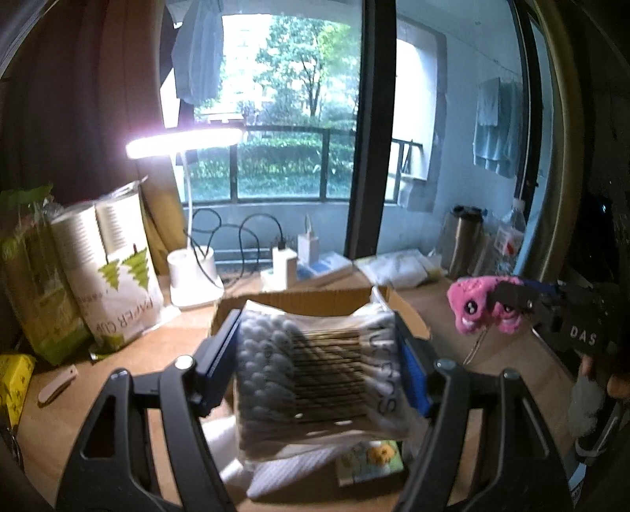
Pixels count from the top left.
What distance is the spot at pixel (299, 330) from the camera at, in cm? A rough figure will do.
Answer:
9 cm
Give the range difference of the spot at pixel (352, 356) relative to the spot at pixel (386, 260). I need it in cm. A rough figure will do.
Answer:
-43 cm
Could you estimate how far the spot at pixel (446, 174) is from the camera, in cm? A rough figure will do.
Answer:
198 cm
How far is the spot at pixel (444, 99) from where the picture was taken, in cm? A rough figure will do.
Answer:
168 cm
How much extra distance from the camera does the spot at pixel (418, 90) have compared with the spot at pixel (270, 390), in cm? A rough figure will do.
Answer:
163 cm
